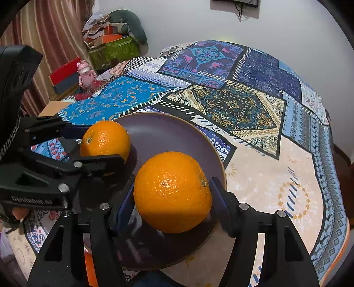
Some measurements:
farther object (the patchwork cloth located at [243, 99] | pixel [171, 242]) ... The patchwork cloth located at [243, 99]
pixel [260, 217] depth from viewpoint ... 6.3 cm
the patchwork cloth located at [243, 99] ↔ pixel [171, 242] distance ... 30.3 cm
depth order pixel [156, 78] vs pixel [102, 69] - farther ... Pixel [102, 69]
